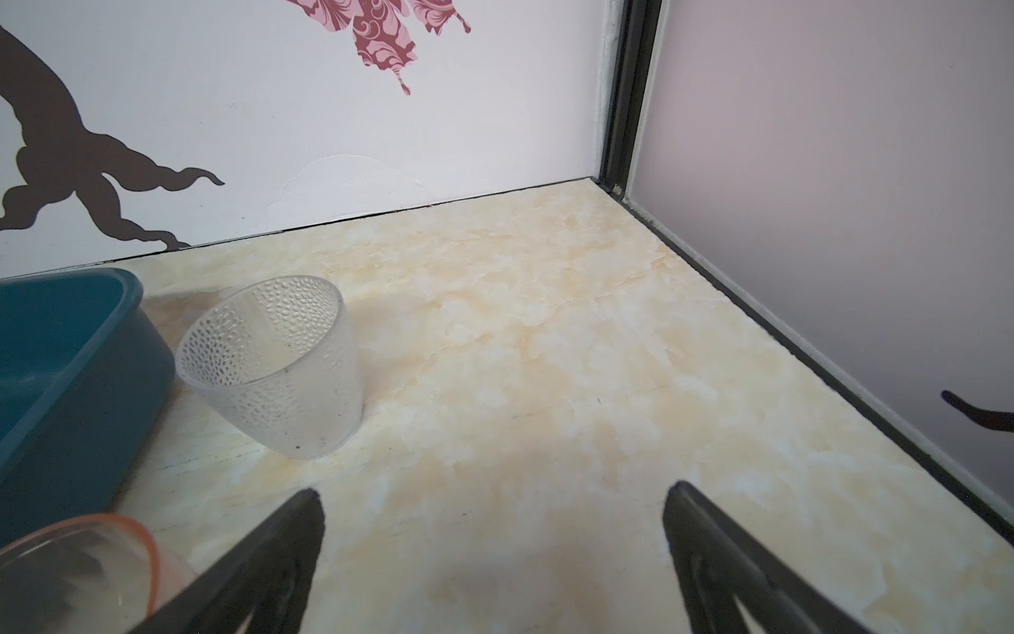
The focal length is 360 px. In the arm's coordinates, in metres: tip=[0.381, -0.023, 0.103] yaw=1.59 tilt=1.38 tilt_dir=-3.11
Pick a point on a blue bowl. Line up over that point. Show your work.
Blue bowl: at (86, 357)
Where the gripper would land: (505, 610)
Gap right in the picture: about -0.193 m
Gap up in the picture: about 0.077 m
Picture right, in the arm's axes = (cos(yaw), sin(yaw)) = (cos(1.59), sin(1.59)) = (-0.019, 1.000)
Picture up, in the arm's axes = (-sin(yaw), cos(yaw)) = (-1.000, -0.019)
Move = gap right * picture right + gap up * picture up = -0.193 * (-0.019, 1.000) + 0.077 * (-1.000, -0.019) = (-0.073, -0.194) m
New position = tip + move = (0.381, -0.023) + (-0.073, -0.194) = (0.308, -0.217) m
Distance to move = sqrt((-0.073)^2 + (-0.194)^2) = 0.207 m
Lined up before the move (within 0.02 m)? 0.207 >= 0.02, so no
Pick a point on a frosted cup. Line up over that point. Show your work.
Frosted cup: at (265, 355)
Where the gripper would land: (505, 610)
Gap right in the picture: about -0.134 m
Gap up in the picture: about 0.105 m
Picture right, in the arm's axes = (cos(yaw), sin(yaw)) = (cos(1.59), sin(1.59)) = (-0.019, 1.000)
Picture up, in the arm's axes = (-sin(yaw), cos(yaw)) = (-1.000, -0.019)
Move = gap right * picture right + gap up * picture up = -0.134 * (-0.019, 1.000) + 0.105 * (-1.000, -0.019) = (-0.102, -0.136) m
New position = tip + move = (0.381, -0.023) + (-0.102, -0.136) = (0.279, -0.159) m
Distance to move = sqrt((-0.102)^2 + (-0.136)^2) = 0.170 m
Lined up before the move (within 0.02 m)? 0.170 >= 0.02, so no
